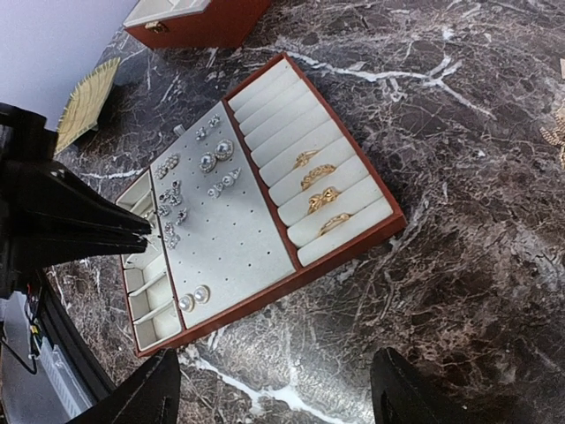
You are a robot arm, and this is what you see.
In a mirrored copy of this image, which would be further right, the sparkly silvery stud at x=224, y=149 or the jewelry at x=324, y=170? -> the sparkly silvery stud
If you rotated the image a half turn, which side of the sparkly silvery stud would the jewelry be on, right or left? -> left
